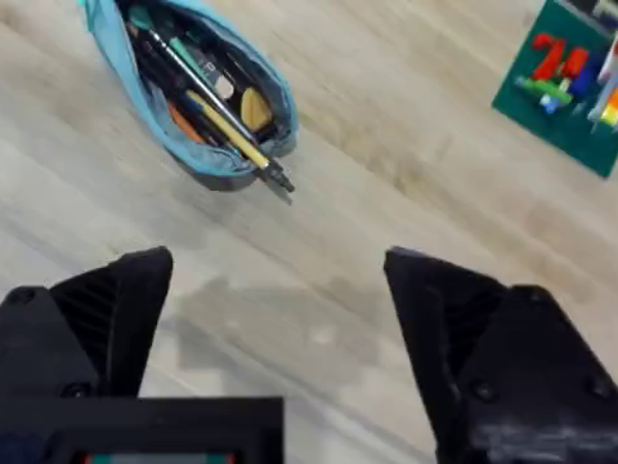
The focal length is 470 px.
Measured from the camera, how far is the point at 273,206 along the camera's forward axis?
473 mm

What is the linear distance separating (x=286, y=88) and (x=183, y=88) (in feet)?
0.378

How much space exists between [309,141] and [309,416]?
0.275 metres

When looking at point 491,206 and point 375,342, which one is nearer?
point 375,342

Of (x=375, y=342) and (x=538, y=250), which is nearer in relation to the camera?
(x=375, y=342)

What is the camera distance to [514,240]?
52.6cm

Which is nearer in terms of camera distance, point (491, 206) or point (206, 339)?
point (206, 339)

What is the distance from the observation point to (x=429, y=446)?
0.484 meters

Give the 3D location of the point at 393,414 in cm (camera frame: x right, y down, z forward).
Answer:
(8.3, 18.2, 47.9)

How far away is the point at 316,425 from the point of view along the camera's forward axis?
46.2 centimetres

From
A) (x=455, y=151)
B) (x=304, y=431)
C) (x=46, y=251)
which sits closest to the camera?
(x=46, y=251)

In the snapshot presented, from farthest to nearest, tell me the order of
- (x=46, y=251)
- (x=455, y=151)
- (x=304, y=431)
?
(x=455, y=151) → (x=304, y=431) → (x=46, y=251)

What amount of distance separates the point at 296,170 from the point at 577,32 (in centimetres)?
37.5

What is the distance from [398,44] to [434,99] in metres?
0.072

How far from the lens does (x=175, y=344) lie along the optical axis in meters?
0.441

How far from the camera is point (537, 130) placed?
54.4 cm

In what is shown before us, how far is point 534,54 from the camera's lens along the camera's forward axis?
0.552 meters

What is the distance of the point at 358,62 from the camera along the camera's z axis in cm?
50.8

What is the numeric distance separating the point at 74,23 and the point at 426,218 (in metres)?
0.408

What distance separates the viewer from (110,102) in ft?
1.467

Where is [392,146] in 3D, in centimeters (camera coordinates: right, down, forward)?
(8.7, -9.1, 50.6)

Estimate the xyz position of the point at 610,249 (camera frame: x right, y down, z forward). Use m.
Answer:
(0.335, 0.019, 0.550)

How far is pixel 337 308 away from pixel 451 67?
0.964 feet
